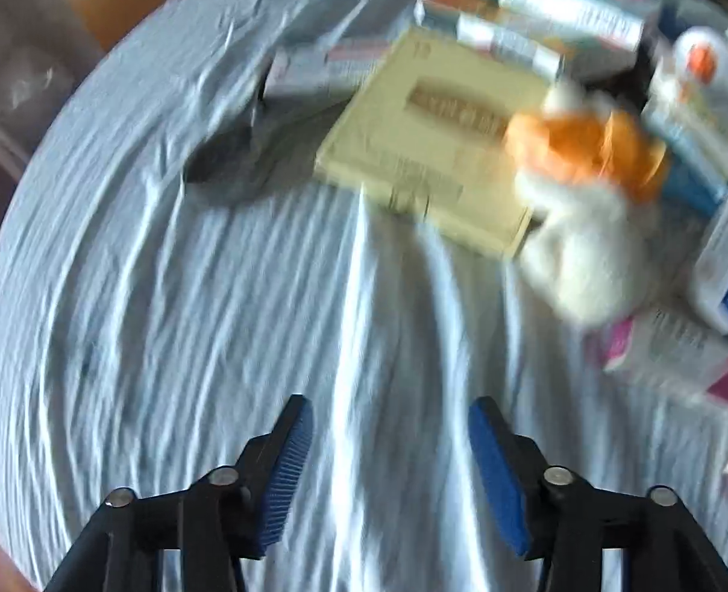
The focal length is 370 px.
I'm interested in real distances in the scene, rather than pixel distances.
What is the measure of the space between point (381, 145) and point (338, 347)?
0.089 meters

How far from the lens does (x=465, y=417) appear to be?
0.131m

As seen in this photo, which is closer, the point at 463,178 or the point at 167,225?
the point at 463,178

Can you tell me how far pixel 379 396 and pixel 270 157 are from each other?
0.129m

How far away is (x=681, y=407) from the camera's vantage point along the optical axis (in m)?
0.119

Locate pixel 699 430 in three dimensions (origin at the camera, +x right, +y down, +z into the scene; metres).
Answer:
(0.158, 0.063, 0.113)

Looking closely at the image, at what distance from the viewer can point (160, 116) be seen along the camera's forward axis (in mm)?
222

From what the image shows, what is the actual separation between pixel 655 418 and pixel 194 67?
1.247 feet

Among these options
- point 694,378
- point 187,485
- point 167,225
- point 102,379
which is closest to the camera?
point 694,378

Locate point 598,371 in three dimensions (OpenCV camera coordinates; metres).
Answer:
(0.097, 0.031, 0.130)

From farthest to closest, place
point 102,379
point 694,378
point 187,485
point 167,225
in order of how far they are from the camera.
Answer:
point 167,225, point 102,379, point 187,485, point 694,378

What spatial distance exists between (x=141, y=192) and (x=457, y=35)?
228mm

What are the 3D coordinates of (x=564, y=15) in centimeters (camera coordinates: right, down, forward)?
(12.3, -18.2, 16.1)

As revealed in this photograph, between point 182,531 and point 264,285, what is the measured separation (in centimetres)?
11.9

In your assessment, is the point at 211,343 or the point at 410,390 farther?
the point at 211,343

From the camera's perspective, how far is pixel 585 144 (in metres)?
0.117

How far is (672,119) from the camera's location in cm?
12.6

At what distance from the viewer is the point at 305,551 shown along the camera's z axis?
123 mm

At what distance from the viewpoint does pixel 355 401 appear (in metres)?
0.138

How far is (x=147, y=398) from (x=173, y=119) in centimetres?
18.7

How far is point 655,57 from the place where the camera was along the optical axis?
5.04 inches

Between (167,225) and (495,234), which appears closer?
(495,234)

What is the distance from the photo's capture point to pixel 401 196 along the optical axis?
152mm
